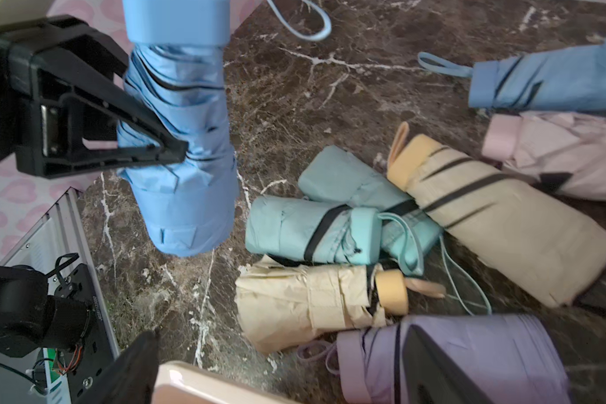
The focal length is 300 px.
The left/right gap between the gripper fingers and the light blue umbrella @ (337,180) measures 7.7 centimeters to the right.
